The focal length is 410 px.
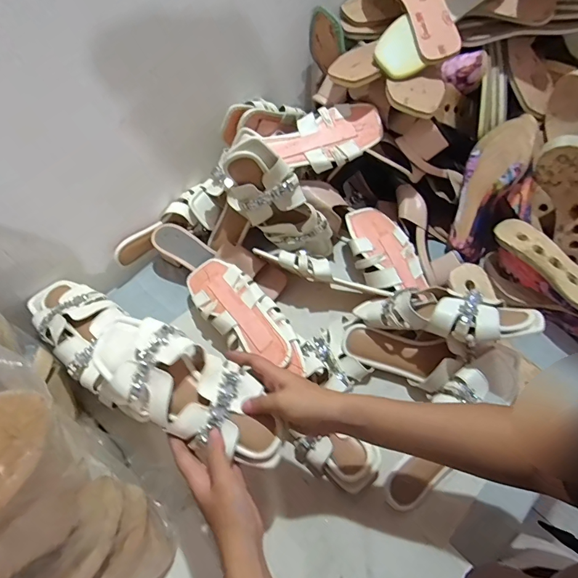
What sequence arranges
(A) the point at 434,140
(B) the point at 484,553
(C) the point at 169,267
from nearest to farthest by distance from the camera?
1. (B) the point at 484,553
2. (A) the point at 434,140
3. (C) the point at 169,267

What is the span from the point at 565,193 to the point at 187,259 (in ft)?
2.008

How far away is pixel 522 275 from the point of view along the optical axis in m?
0.623

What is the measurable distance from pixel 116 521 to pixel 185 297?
1.190 feet

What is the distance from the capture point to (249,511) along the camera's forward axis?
38.2cm

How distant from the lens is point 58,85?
47.2 cm

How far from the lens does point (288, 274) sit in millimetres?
689

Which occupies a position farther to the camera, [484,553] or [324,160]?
[324,160]

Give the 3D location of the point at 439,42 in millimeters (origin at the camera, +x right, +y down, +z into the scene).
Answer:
(220, -362, 595)

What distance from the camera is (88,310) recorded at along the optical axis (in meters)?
0.584

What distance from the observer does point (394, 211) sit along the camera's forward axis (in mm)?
695

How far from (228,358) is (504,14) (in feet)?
2.144

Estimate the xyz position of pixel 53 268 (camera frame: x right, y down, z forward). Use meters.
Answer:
(-0.370, -0.032, 0.639)

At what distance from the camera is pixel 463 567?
1.543 feet

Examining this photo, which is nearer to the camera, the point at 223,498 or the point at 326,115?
the point at 223,498

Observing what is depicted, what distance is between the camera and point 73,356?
0.521 m

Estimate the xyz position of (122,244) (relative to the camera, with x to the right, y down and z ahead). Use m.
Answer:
(-0.276, -0.074, 0.671)

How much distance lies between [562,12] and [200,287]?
2.363ft

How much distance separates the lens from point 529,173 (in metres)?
0.632

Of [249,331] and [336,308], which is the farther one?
[336,308]

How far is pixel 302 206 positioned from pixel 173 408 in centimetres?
36.2

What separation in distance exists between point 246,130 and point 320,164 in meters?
0.128

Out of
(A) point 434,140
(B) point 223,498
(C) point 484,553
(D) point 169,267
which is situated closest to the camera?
(B) point 223,498
